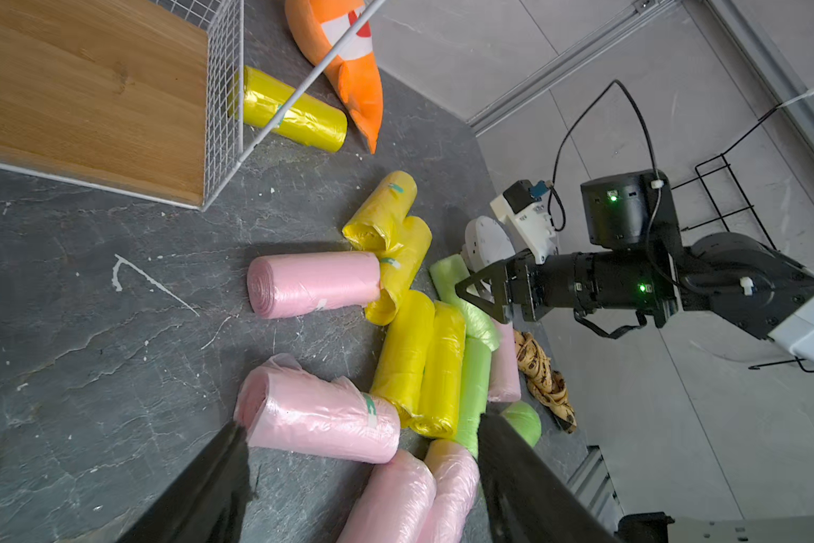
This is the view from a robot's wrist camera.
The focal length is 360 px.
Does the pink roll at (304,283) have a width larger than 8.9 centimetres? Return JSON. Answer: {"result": false}
